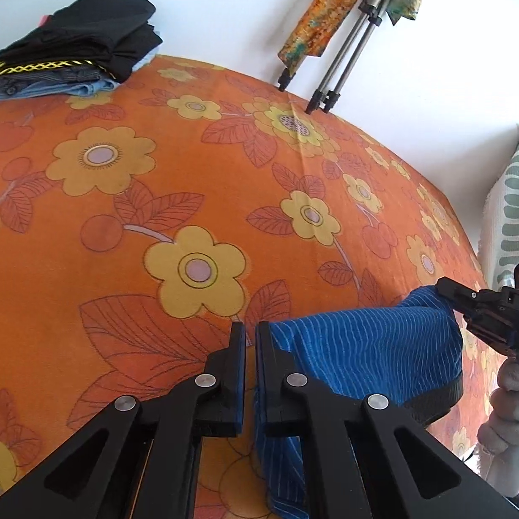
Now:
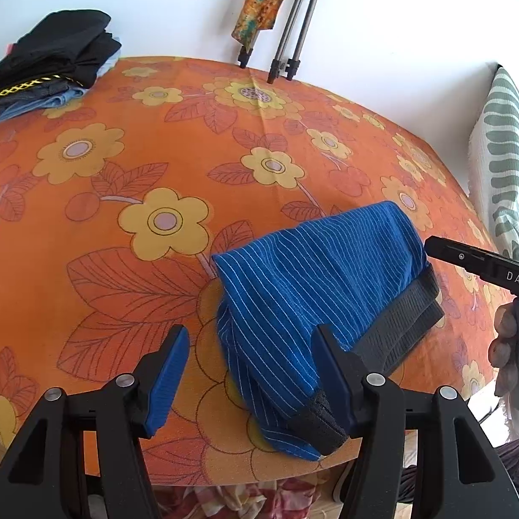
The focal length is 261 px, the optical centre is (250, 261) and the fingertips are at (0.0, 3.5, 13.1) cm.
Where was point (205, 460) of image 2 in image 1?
out of view
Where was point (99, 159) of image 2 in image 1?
[125, 174]
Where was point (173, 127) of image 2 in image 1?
[210, 151]
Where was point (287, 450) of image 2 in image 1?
out of view
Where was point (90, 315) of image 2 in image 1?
[108, 373]
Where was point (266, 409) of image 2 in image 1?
[282, 483]
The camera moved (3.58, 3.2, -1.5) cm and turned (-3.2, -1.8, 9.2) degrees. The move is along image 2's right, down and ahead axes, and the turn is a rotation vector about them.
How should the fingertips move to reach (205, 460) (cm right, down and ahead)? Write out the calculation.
Same point in image 1: out of view, so can't triangulate
Depth by eye ≈ 11.1 cm
Right of the camera ≈ -2.5 cm
Down from the camera ≈ 10.9 cm
From the fingertips = (right, down, depth) - fingertips = (-2.5, 10.9, 11.1) - (0.0, 3.5, 13.1) = (-2.5, 7.4, -2.0) cm
If I closed now, would that point be between the fingertips? no
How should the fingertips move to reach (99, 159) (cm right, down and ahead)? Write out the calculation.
Same point in image 1: (125, 174)
Lens distortion: too large to triangulate
Depth by eye ≈ 20.6 cm
Right of the camera ≈ -14.5 cm
Down from the camera ≈ -9.8 cm
From the fingertips = (right, down, depth) - fingertips = (-14.5, -9.8, 20.6) - (0.0, 3.5, 13.1) = (-14.5, -13.3, 7.5) cm
If I closed now, would that point be between the fingertips? no
